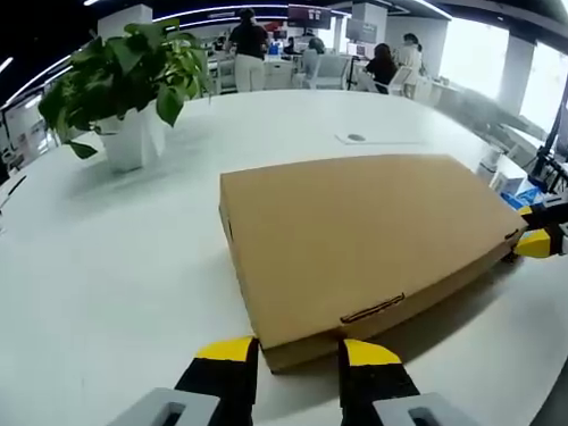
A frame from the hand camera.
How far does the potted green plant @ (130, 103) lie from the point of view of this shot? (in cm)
30.9 cm
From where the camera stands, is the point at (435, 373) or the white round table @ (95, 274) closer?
The point at (435, 373)
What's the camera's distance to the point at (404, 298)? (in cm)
11.3 cm
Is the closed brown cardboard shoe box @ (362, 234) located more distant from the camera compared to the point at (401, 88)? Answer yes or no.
No
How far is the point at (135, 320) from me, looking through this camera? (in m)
0.189 m
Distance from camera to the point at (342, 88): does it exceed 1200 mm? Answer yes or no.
Yes
